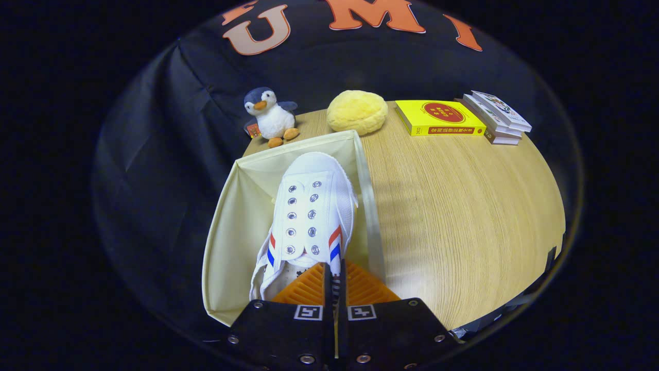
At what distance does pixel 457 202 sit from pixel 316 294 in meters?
0.315

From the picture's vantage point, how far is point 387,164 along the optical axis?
362 millimetres

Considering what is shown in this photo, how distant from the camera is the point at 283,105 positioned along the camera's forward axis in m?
0.427

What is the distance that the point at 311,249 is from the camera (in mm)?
133

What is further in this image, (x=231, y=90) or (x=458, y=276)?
(x=231, y=90)

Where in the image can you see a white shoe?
(309,216)

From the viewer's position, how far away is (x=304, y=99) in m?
0.633

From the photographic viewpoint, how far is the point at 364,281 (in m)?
0.101

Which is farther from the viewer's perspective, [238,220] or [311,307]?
[238,220]

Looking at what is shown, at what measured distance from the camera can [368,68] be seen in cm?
45.0

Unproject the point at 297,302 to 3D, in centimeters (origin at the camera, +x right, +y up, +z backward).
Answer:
(-2.2, -7.5, -7.8)

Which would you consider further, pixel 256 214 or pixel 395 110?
pixel 395 110

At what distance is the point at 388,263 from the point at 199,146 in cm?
96.8

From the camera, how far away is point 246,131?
0.470 meters

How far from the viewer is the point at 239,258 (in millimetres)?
200

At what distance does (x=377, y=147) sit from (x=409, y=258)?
0.300 metres

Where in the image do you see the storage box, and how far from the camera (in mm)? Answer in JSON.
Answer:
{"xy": [226, 232], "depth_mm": 194}

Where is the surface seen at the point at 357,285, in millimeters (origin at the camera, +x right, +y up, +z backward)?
(15, -72, -97)

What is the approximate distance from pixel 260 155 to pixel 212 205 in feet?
2.611
